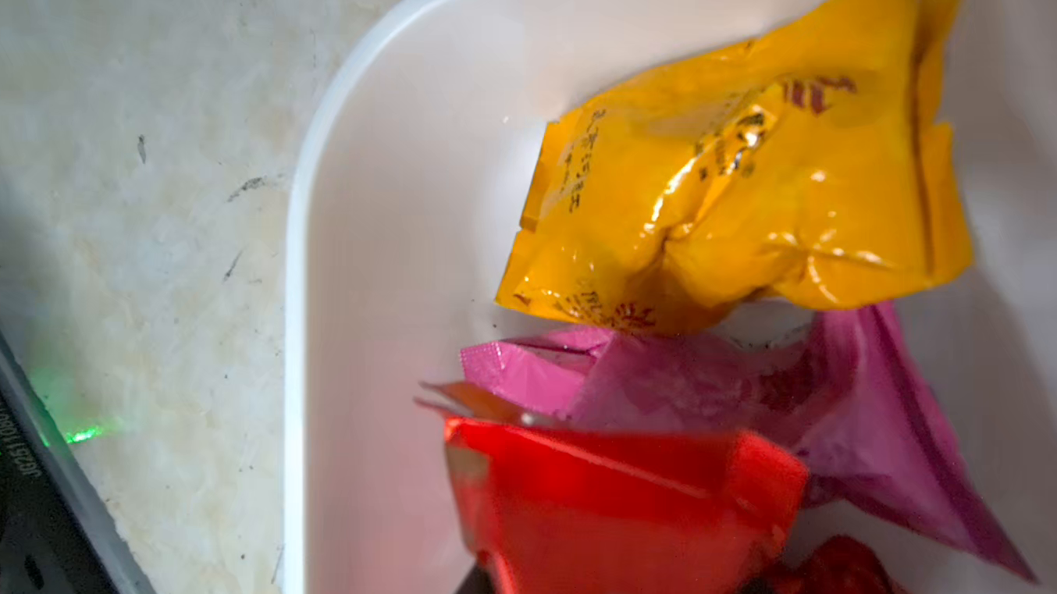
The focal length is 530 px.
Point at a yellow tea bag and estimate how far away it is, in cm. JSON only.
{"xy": [753, 172], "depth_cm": 9.3}
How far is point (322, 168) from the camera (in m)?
0.11
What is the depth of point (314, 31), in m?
0.20
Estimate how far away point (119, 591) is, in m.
0.22
